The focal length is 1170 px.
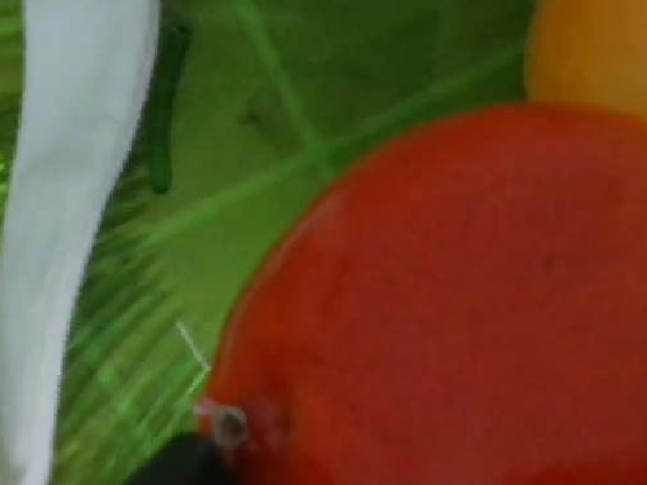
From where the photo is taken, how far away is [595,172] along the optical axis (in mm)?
111

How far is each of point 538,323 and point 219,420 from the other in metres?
0.03

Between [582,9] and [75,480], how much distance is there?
111mm

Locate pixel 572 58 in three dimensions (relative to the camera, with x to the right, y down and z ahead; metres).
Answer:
(0.037, -0.027, 0.170)

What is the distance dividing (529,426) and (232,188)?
0.343 feet

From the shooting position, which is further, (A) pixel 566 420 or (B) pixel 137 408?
(B) pixel 137 408

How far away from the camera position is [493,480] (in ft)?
0.34

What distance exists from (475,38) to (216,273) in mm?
60

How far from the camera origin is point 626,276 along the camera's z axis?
0.10 m

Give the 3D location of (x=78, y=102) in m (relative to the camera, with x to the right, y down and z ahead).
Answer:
(-0.035, -0.021, 0.180)

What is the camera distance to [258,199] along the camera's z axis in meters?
0.20

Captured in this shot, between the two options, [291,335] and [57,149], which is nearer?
[291,335]

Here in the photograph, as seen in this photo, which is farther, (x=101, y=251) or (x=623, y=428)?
(x=101, y=251)

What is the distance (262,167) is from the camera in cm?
19.9

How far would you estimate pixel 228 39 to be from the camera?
196mm

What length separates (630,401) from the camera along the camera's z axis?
101 millimetres

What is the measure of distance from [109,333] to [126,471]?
0.02 metres

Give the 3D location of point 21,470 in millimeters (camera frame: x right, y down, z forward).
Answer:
(-44, 34, 185)

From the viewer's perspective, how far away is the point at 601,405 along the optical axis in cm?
10.2

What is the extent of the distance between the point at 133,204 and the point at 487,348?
0.10 metres

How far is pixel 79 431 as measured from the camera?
0.652ft
